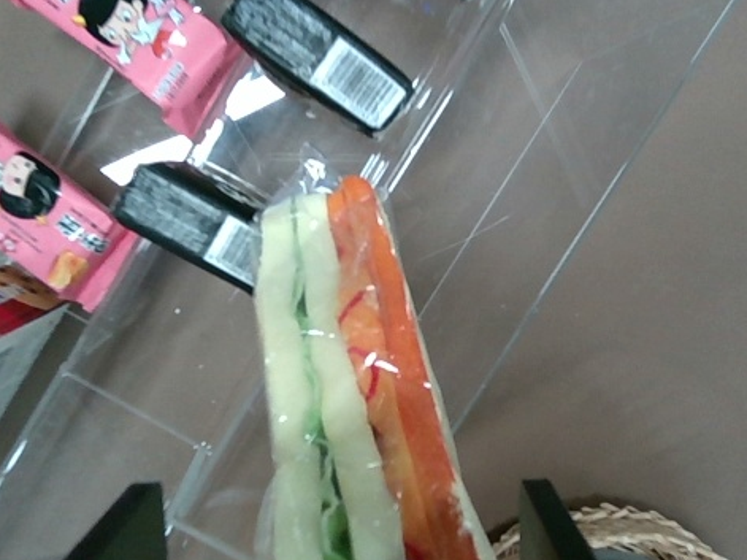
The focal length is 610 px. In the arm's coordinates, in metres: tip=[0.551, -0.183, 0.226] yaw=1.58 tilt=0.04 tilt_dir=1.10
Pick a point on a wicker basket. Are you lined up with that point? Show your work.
Wicker basket: at (644, 533)
Where the gripper would land: (348, 479)
Offset right in the picture ≈ 0.162 m
Offset up in the picture ≈ -0.125 m
Picture right, in the arm's axes = (cos(yaw), sin(yaw)) = (cos(1.58), sin(1.58)) = (-0.009, 1.000)
Picture up, in the arm's axes = (-sin(yaw), cos(yaw)) = (-1.000, -0.009)
Move = offset right × picture right + offset up × picture up = 0.162 × (-0.009, 1.000) + (-0.125) × (-1.000, -0.009) = (0.124, 0.163) m
New position = tip + move = (0.551, -0.183) + (0.124, 0.163) = (0.675, -0.020) m
Distance to move = √(0.124² + 0.163²) = 0.205 m
Lined up (within 0.02 m)? 0.205 ≥ 0.02, so no
